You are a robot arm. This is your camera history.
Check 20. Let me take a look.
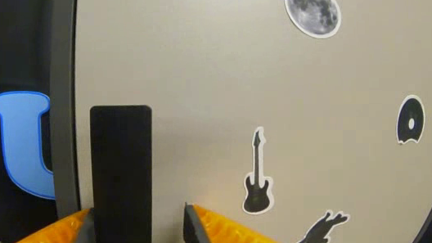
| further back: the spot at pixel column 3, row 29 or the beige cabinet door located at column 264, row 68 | The spot at pixel column 3, row 29 |
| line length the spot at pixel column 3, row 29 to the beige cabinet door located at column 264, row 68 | 0.656 m |
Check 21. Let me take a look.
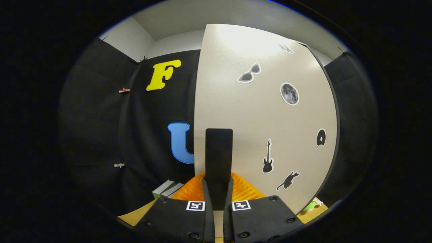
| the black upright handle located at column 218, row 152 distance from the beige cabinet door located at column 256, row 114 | 0.100 m |
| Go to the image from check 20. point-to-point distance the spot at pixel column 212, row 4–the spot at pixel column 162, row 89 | 0.070 m |
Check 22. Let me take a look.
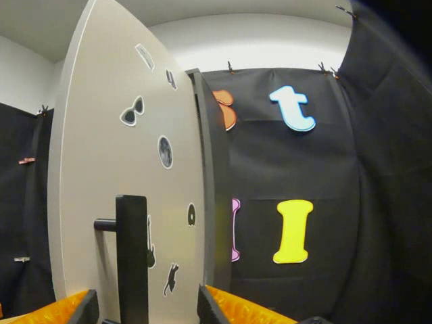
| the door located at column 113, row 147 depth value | 0.157 m |
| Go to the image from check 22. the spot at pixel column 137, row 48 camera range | 0.242 m |
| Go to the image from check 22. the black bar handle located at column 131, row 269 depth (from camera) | 0.105 m |
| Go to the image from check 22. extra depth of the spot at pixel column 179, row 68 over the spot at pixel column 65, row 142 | 0.303 m |
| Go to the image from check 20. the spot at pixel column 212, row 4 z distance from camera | 0.151 m |
